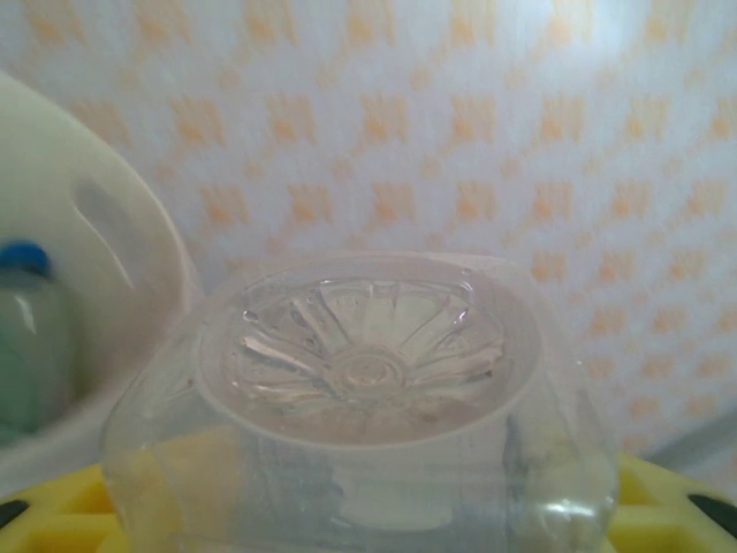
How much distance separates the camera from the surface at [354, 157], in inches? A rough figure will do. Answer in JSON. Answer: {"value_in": 19}
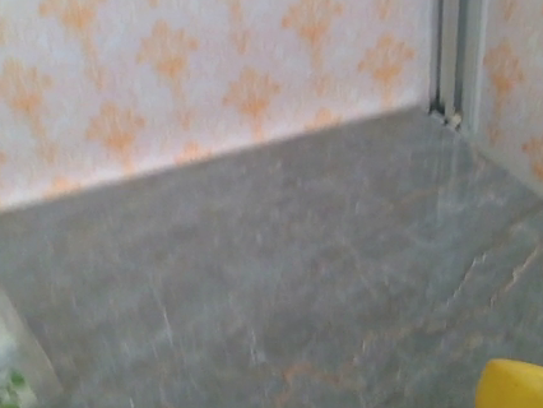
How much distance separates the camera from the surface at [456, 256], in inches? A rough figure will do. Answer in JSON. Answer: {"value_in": 13}
